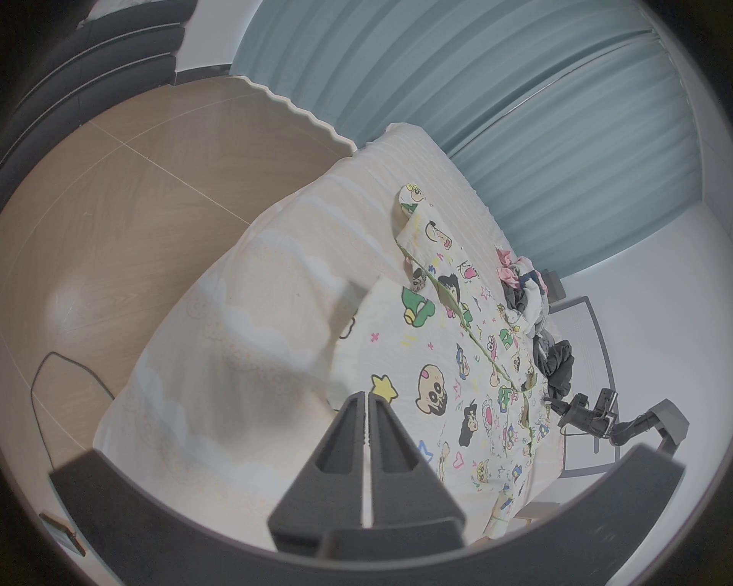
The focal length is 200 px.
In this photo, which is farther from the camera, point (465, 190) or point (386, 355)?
point (465, 190)

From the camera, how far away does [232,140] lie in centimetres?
63.9

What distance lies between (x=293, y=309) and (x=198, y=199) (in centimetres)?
68.3

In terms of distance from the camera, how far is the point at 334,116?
1.050 meters

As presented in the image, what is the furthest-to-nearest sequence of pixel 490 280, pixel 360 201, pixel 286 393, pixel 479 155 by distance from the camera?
pixel 479 155
pixel 490 280
pixel 360 201
pixel 286 393

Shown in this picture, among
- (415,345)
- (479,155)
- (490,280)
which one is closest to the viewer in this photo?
(415,345)

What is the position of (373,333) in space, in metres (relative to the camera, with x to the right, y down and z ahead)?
(0.005, 0.028, 0.136)

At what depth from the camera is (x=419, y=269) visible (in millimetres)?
247

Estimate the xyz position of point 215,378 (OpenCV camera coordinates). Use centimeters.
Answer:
(-8.8, 5.0, 9.2)

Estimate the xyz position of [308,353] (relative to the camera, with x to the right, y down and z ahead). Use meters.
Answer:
(-0.041, 0.042, 0.132)

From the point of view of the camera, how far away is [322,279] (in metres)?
0.166

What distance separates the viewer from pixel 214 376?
9.3 cm

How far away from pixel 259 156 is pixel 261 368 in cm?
96.1

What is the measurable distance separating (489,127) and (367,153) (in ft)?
3.749

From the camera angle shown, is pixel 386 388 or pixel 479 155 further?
pixel 479 155

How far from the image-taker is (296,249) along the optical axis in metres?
0.165

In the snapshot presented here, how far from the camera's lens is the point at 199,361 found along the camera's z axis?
92mm

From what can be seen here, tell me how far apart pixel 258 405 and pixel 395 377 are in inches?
3.65

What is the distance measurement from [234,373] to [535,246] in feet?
6.816

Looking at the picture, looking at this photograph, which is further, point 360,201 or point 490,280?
point 490,280

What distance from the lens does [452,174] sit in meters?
0.783

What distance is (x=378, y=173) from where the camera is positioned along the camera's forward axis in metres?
0.322

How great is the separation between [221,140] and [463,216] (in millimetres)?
1026
